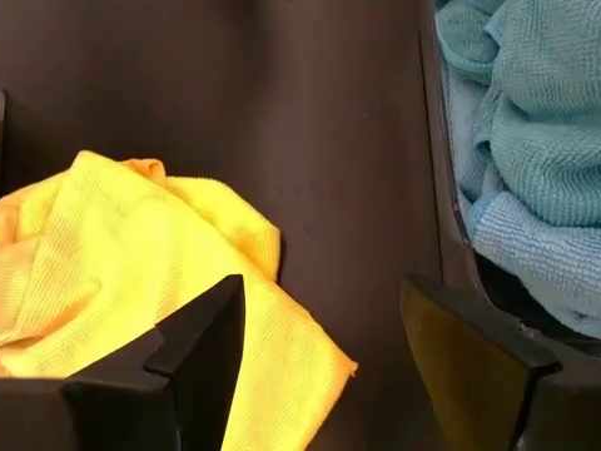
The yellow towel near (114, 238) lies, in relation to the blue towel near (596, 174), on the left side of it in the image.
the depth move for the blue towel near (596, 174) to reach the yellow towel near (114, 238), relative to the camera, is farther
